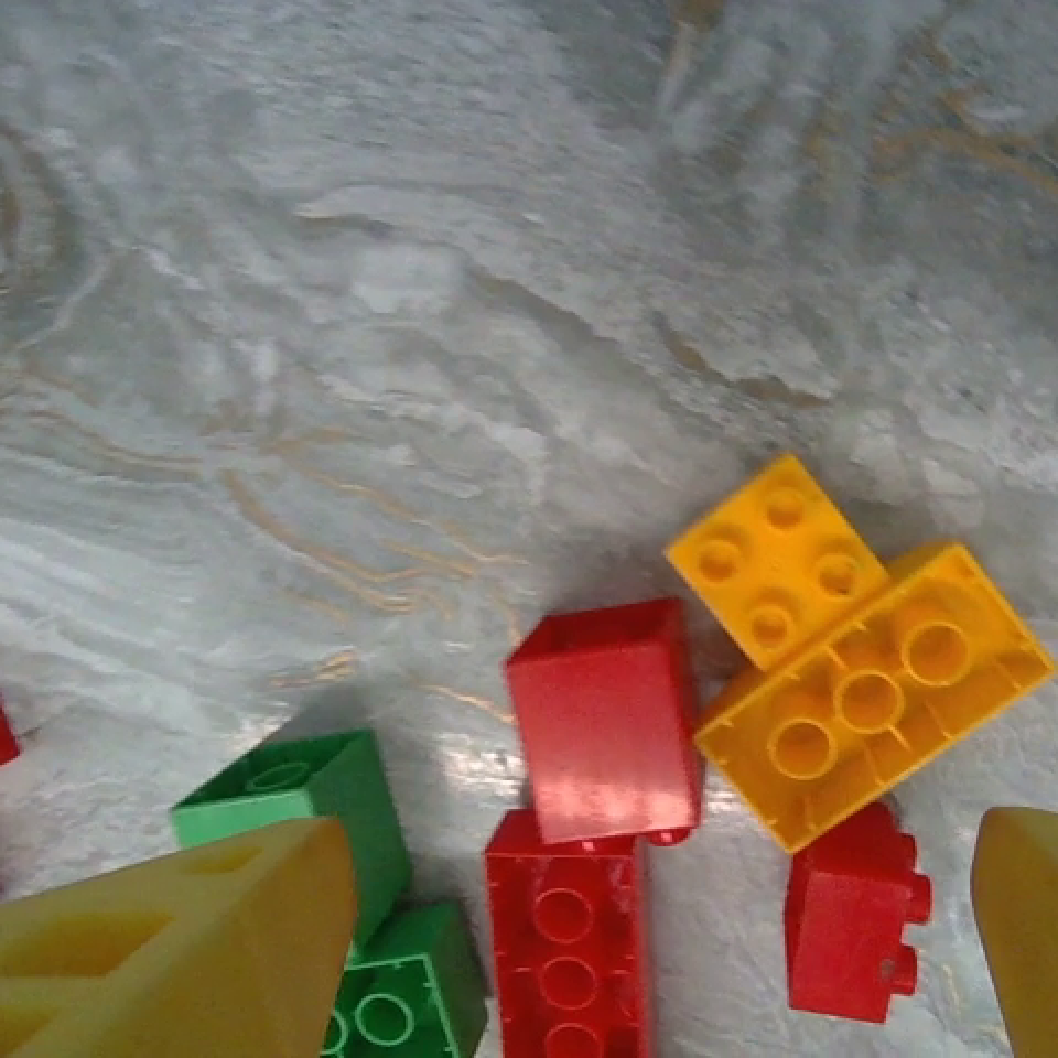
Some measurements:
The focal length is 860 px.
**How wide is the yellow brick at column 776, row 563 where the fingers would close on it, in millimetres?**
roughly 30 mm

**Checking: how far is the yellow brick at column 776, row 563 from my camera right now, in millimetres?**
Depth: 165 mm.

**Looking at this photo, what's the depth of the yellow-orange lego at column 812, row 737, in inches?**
I'd estimate 6.8 in.

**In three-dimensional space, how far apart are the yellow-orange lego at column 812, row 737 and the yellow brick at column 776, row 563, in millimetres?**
About 37 mm.

